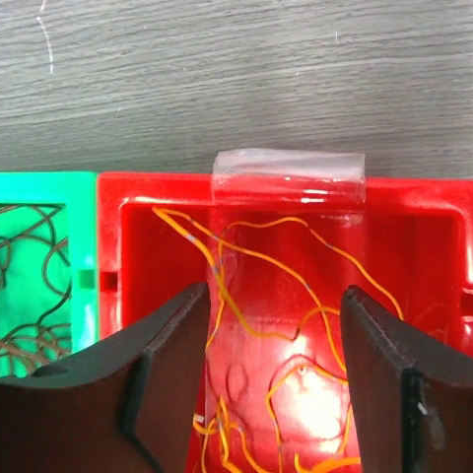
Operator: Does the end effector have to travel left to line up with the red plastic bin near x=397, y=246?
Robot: Nope.
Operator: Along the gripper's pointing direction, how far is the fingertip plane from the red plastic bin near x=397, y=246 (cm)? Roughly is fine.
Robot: 4 cm in the pointing direction.
